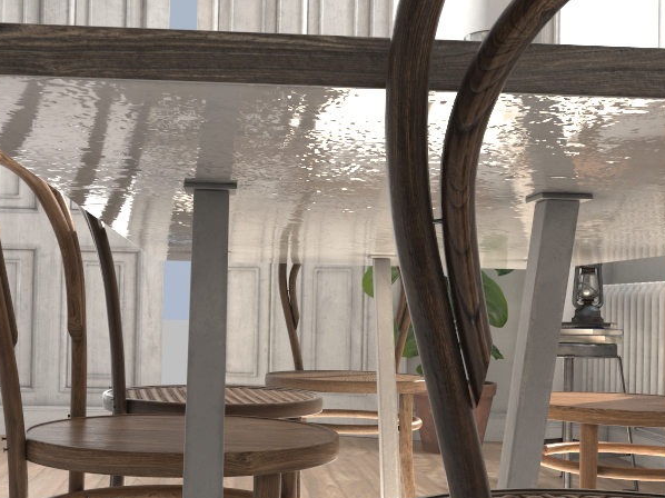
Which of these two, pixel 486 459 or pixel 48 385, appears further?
pixel 48 385

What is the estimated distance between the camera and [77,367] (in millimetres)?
1499

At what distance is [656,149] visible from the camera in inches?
30.3

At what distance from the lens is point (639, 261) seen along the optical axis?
14.1 feet

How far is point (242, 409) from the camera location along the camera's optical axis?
1.75m

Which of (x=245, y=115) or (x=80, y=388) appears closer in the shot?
(x=245, y=115)

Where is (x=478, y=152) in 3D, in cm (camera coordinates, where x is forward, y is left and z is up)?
(56, -8, 5)

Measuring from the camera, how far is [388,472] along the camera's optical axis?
2.07 m

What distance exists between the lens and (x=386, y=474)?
207cm

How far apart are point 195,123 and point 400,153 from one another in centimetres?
19

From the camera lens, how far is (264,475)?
46.7 inches

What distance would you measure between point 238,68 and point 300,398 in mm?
1427

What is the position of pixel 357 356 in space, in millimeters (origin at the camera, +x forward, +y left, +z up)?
(4861, -123, -531)

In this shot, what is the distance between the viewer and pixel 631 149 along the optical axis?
2.53 ft

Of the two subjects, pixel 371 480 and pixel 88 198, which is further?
pixel 371 480

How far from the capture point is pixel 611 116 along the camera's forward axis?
65 centimetres

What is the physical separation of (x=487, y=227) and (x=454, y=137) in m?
0.94

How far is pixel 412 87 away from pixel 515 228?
0.97m

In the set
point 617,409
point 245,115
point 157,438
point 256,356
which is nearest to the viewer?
point 245,115

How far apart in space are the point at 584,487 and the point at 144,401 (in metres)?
0.83

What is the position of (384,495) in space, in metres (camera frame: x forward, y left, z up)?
(2.05, -0.11, -0.52)

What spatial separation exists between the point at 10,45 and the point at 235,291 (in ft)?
14.9

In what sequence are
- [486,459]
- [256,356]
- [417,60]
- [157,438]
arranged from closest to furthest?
[417,60], [157,438], [486,459], [256,356]
